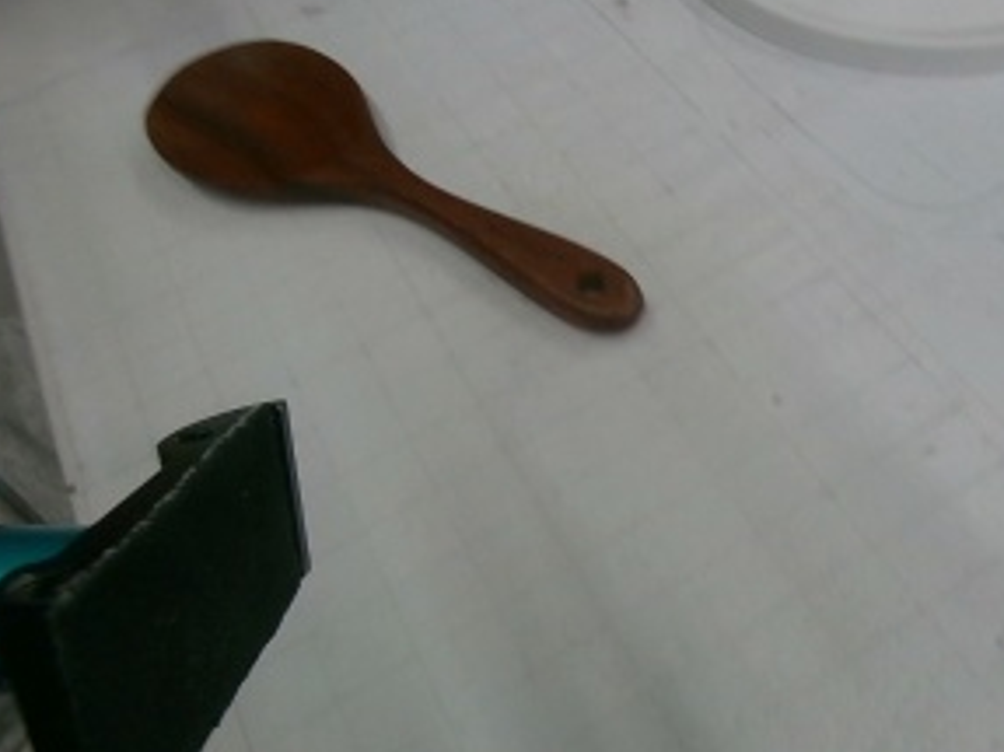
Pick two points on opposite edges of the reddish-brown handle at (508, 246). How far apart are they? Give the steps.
Actual span ≈ 1.9 cm
Edge pixels: (496, 272), (521, 222)
Span in pixels = √((521 − 496)² + (272 − 222)²) = 56 px
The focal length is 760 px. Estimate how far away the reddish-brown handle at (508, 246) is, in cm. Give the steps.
Distance from the camera = focal length × actual span / span in pixels = 760 × 1.9 / 56 = 25.8 cm
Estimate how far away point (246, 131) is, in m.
0.28
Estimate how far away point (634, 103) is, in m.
0.29
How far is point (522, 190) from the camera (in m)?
0.27
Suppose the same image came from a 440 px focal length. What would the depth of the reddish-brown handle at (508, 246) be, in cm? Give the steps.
Distance from the camera = focal length × actual span / span in pixels = 440 × 1.9 / 56 = 14.9 cm
